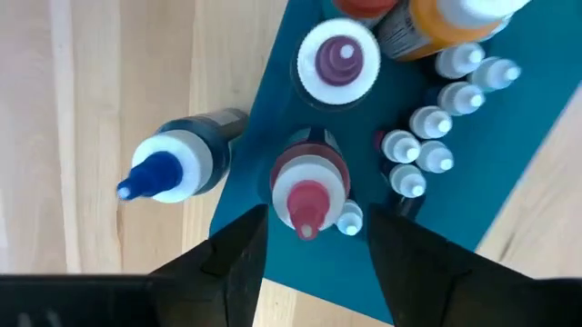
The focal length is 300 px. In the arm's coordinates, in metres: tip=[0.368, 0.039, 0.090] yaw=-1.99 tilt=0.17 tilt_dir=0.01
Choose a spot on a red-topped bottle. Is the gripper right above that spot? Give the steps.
Red-topped bottle: at (309, 193)
Going straight down, the gripper lands at: (320, 217)
Offset right in the image ≈ -0.003 m
Offset up in the image ≈ 0.013 m
Image right, in the arm's axes = (cos(yaw), sin(yaw)) = (cos(-1.99), sin(-1.99)) = (-0.407, -0.913)
Image up, in the arm's axes = (-sin(yaw), cos(yaw)) = (0.913, -0.407)
Move = offset right × image right + offset up × image up = -0.003 × (-0.407, -0.913) + 0.013 × (0.913, -0.407) = (0.013, -0.003) m
Goal = tip + move = (0.368, 0.039) + (0.013, -0.003) = (0.381, 0.036) m
Distance to move = √(0.013² + (-0.003)²) = 0.013 m
Lined up (within 0.02 m)? 0.013 < 0.02, so yes
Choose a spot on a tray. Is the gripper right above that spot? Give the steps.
Tray: at (514, 155)
Going straight down, the gripper lands at: (320, 217)
Offset right in the image ≈ 0.104 m
Offset up in the image ≈ 0.015 m
Image right, in the arm's axes = (cos(yaw), sin(yaw)) = (cos(-1.99), sin(-1.99)) = (-0.407, -0.913)
Image up, in the arm's axes = (-sin(yaw), cos(yaw)) = (0.913, -0.407)
Move = offset right × image right + offset up × image up = 0.104 × (-0.407, -0.913) + 0.015 × (0.913, -0.407) = (-0.029, -0.101) m
Goal = tip + move = (0.368, 0.039) + (-0.029, -0.101) = (0.339, -0.062) m
Distance to move = √((-0.029)² + (-0.101)²) = 0.105 m
Lined up (within 0.02 m)? 0.105 ≥ 0.02, so no
